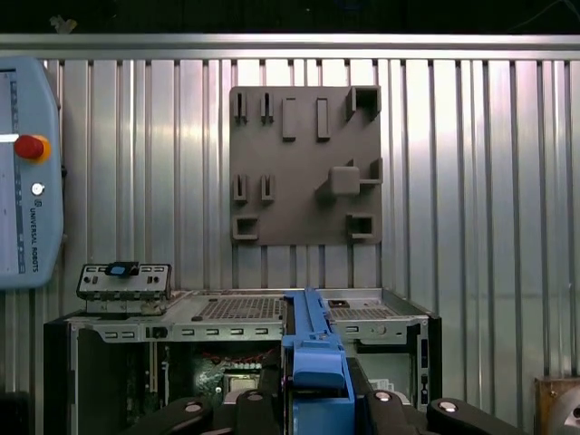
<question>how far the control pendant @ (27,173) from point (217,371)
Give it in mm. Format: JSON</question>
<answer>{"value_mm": 347}</answer>
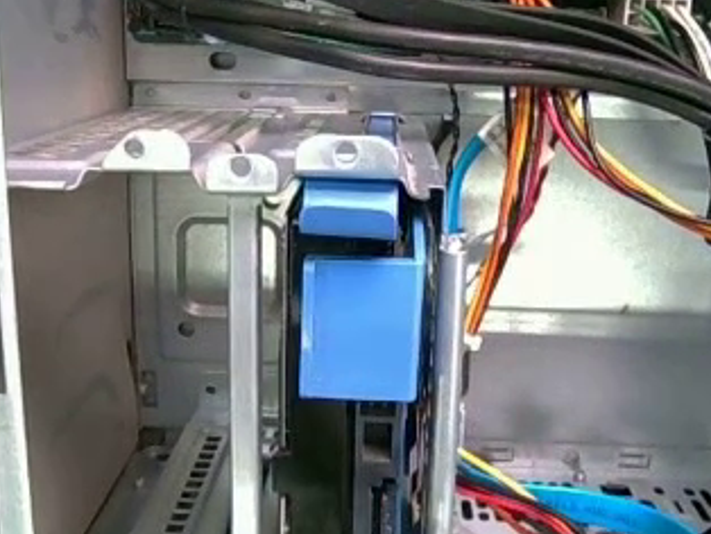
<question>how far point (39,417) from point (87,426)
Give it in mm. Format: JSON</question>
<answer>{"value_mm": 35}</answer>
